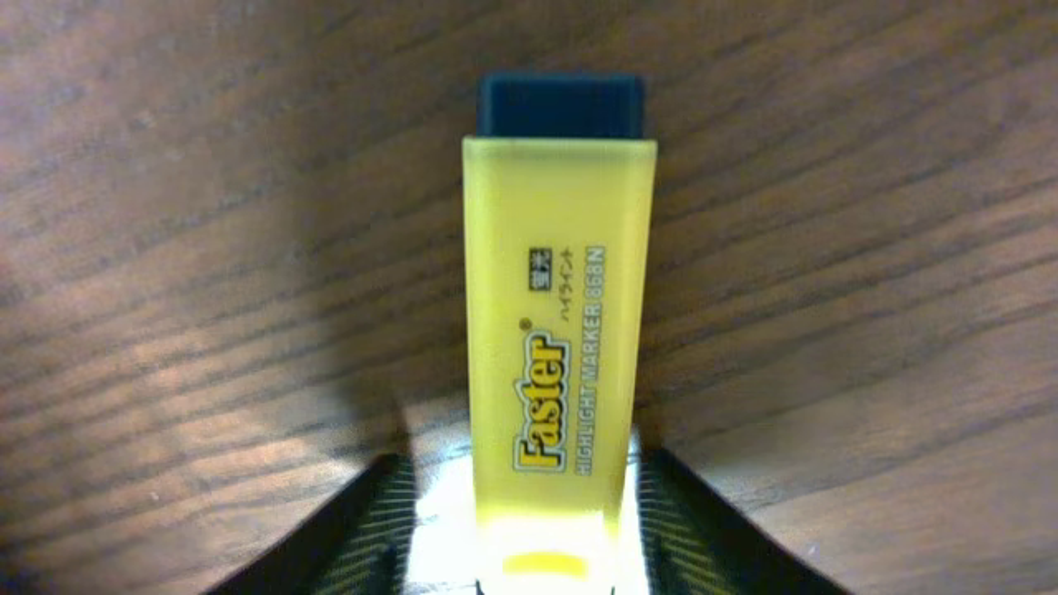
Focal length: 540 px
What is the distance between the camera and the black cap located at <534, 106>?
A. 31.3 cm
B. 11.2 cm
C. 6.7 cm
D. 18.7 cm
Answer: C
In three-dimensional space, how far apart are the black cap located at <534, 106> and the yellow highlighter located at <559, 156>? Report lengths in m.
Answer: 0.007 m
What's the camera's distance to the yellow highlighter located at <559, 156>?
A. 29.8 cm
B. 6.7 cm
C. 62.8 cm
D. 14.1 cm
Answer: B
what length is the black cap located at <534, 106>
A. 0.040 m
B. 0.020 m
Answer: B
